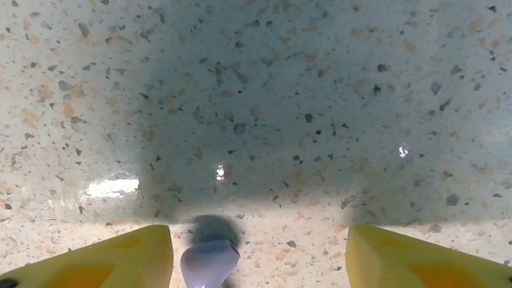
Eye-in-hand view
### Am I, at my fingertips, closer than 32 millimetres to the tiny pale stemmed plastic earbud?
yes

